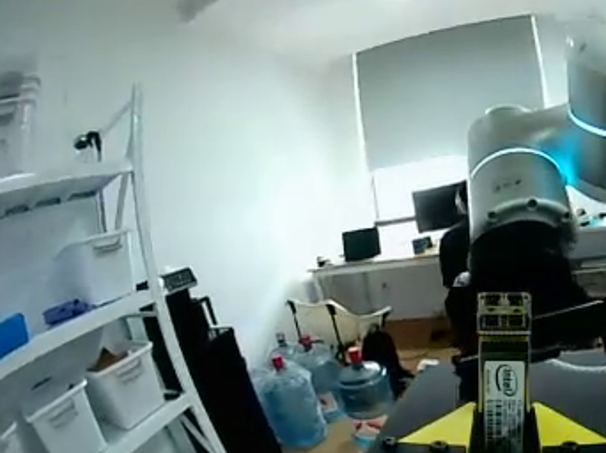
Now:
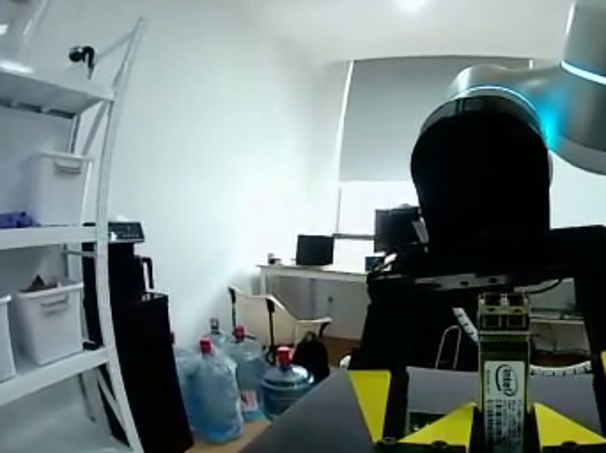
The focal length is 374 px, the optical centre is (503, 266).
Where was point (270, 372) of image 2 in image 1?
[343, 373]
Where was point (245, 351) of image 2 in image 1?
[315, 357]
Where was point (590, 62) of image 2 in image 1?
[595, 118]
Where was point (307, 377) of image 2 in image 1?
[380, 371]
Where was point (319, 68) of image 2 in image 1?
[323, 67]
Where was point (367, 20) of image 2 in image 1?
[359, 14]
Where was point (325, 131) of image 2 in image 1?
[344, 125]
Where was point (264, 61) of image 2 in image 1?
[268, 77]
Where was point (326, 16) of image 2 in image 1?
[318, 21]
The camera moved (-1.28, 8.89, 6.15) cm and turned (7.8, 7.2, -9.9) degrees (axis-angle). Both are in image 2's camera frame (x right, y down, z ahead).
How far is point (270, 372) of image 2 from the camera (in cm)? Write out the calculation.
Match in image 1: (343, 373)
Lens distortion: too large to triangulate
Depth by eye ≈ 135.1 cm
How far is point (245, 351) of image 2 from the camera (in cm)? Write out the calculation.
Match in image 1: (315, 357)
Lens distortion: too large to triangulate
Depth by eye ≈ 155.2 cm
